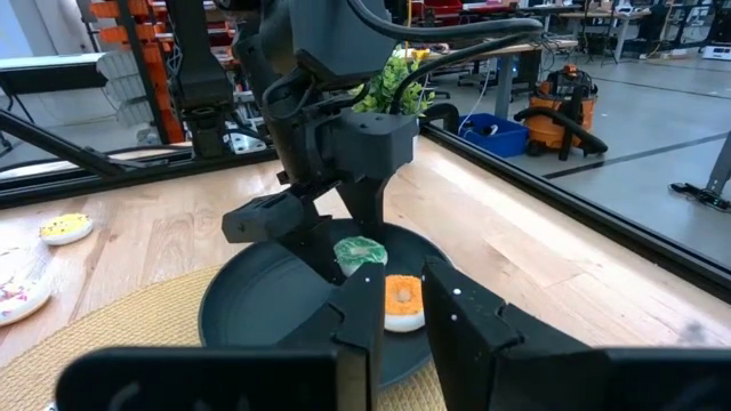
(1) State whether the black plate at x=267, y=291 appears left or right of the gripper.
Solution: left
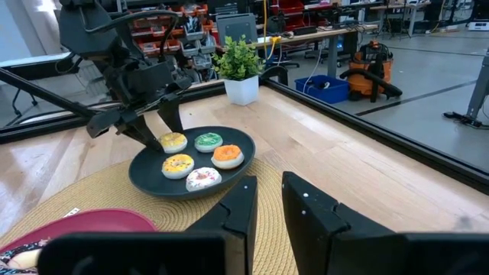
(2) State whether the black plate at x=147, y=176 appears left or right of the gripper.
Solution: left
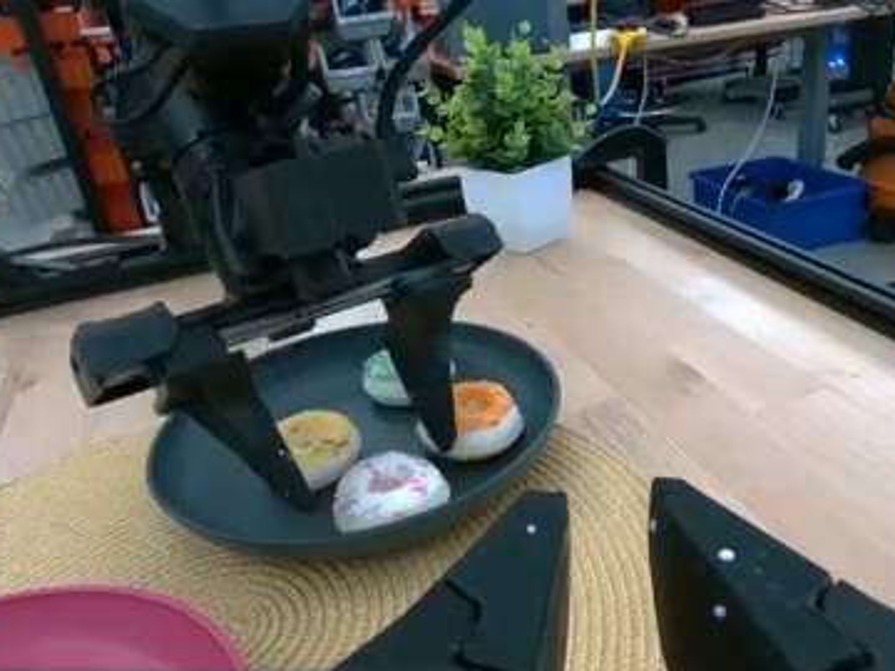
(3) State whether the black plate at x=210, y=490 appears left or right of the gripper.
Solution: left
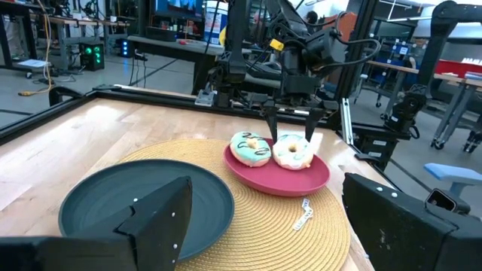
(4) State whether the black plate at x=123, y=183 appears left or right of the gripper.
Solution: left
